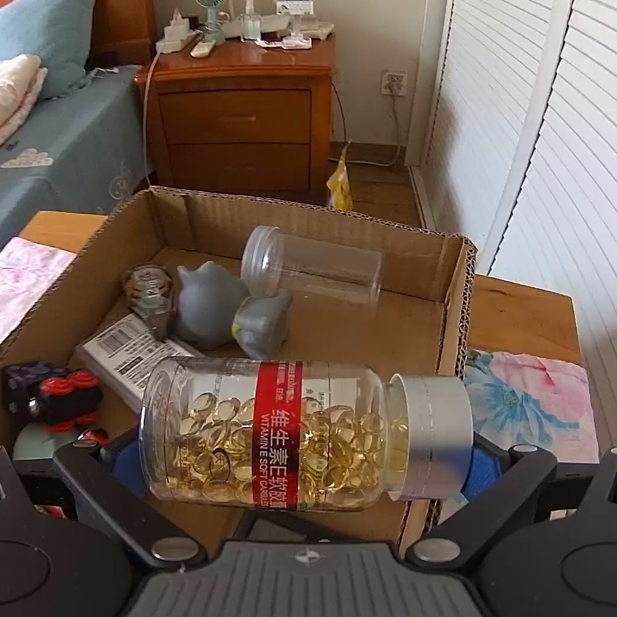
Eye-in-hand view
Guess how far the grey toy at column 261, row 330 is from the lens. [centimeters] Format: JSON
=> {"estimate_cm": 25.4}
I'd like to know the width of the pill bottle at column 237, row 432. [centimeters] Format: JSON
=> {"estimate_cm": 3.8}
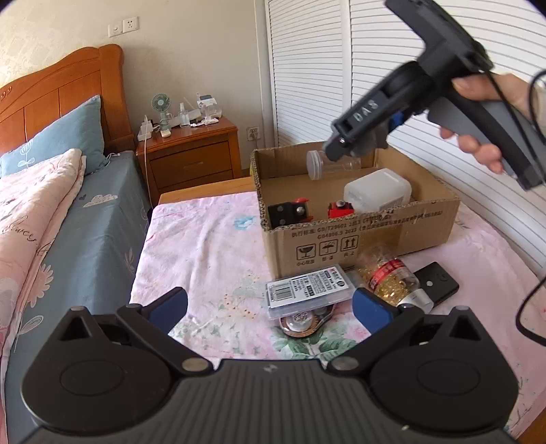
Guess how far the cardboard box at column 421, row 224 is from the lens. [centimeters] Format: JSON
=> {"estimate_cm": 26.1}
